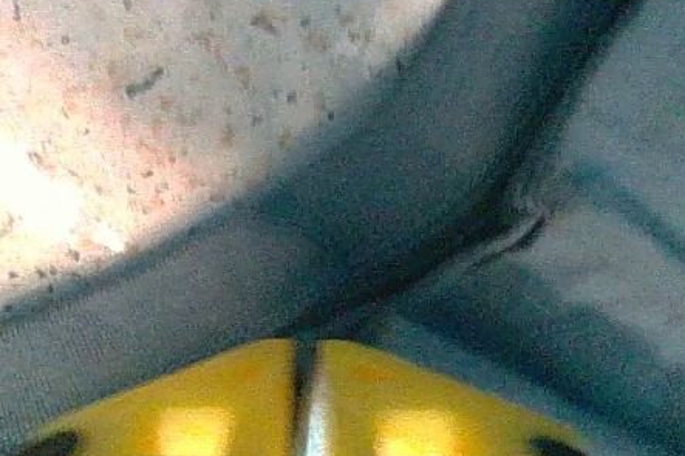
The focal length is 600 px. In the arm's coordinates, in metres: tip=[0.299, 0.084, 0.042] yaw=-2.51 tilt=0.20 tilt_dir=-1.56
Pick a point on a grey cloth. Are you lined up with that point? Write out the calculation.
Grey cloth: pixel (408, 193)
Going straight down, the gripper lands at: (290, 285)
Error right in the picture: about 0.023 m
Error up in the picture: about 0.018 m
Picture right, in the arm's axes = (cos(yaw), sin(yaw)) = (cos(-2.51), sin(-2.51)) = (-0.807, -0.590)
Picture up, in the arm's axes = (-sin(yaw), cos(yaw)) = (0.590, -0.807)
Move = error right * picture right + error up * picture up = 0.023 * (-0.807, -0.590) + 0.018 * (0.590, -0.807) = (-0.008, -0.028) m
New position = tip + move = (0.299, 0.084) + (-0.008, -0.028) = (0.291, 0.056) m
Length of the move = sqrt((-0.008)^2 + (-0.028)^2) = 0.029 m
Lined up (within 0.02 m)? 0.029 >= 0.02, so no
